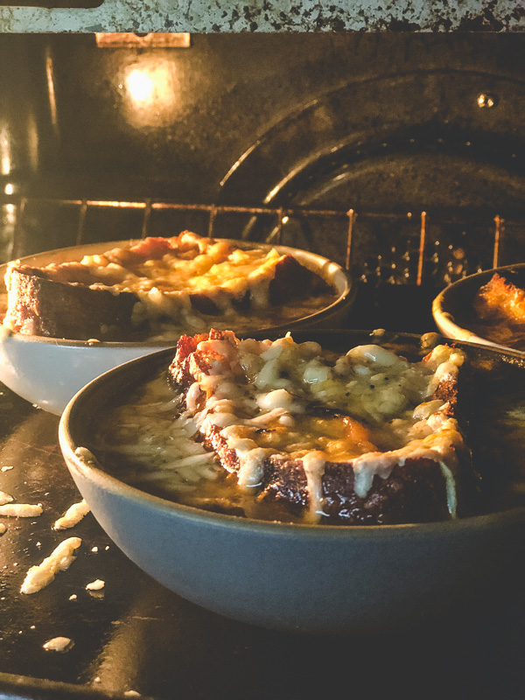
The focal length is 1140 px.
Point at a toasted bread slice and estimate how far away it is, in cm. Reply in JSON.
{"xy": [330, 425], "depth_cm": 35.9}
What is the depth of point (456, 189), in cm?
61.9
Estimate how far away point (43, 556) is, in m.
0.390
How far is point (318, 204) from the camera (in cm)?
64.5
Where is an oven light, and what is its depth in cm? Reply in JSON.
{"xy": [150, 94], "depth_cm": 66.4}
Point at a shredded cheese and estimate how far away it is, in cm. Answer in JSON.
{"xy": [51, 566], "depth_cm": 38.3}
